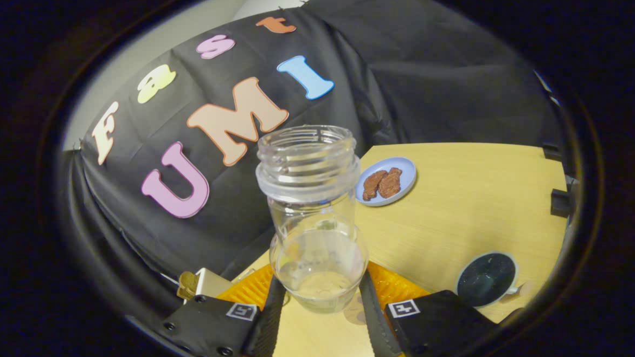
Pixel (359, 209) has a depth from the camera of four hundred forty-four millimetres.
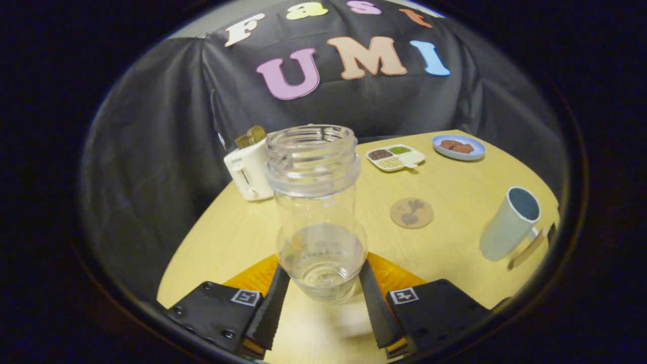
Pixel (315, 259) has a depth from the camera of ninety-eight millimetres.
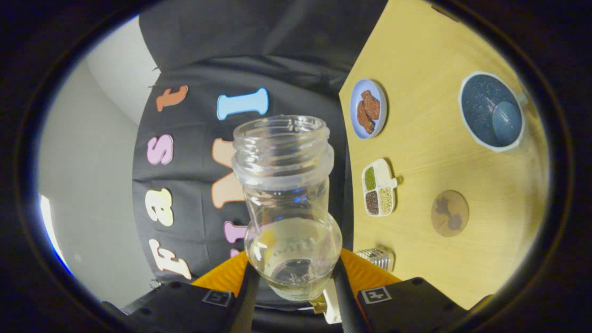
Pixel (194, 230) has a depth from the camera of seven hundred six millimetres.
